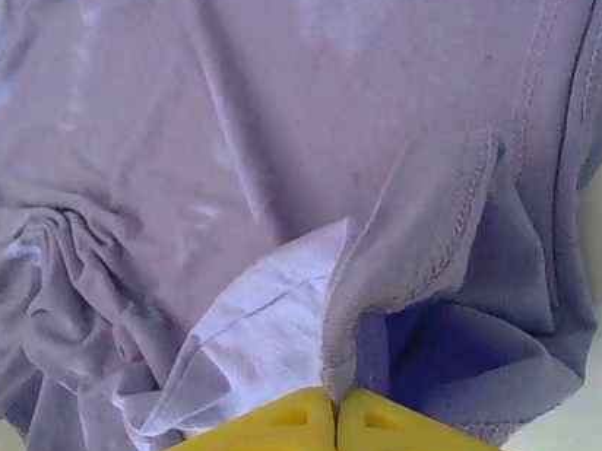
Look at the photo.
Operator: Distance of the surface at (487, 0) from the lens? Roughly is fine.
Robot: 8 inches
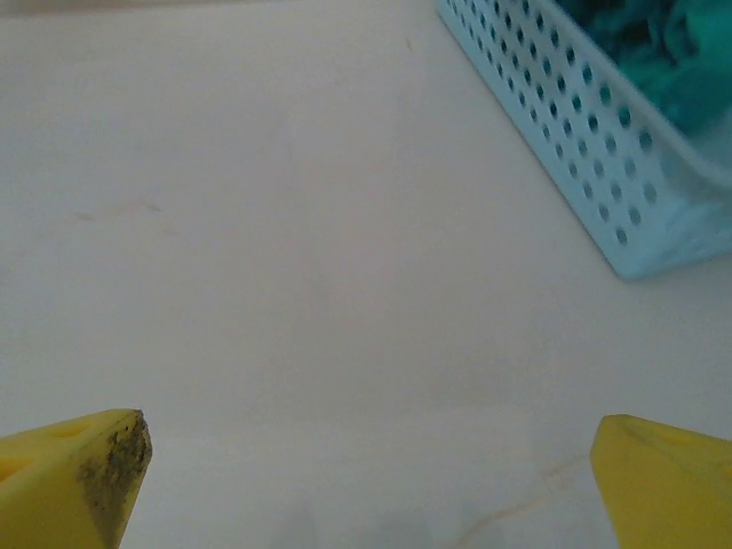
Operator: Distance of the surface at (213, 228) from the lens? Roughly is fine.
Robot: 10 inches
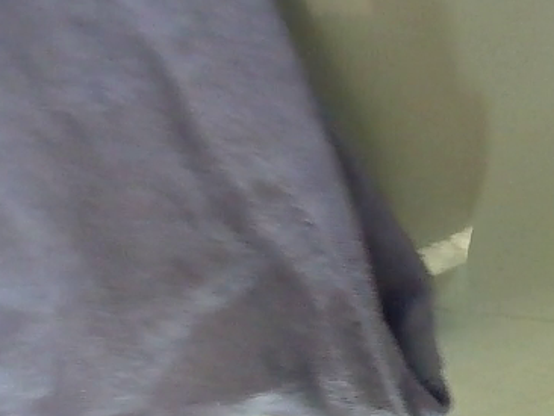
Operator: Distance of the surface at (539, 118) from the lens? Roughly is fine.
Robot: 3 inches
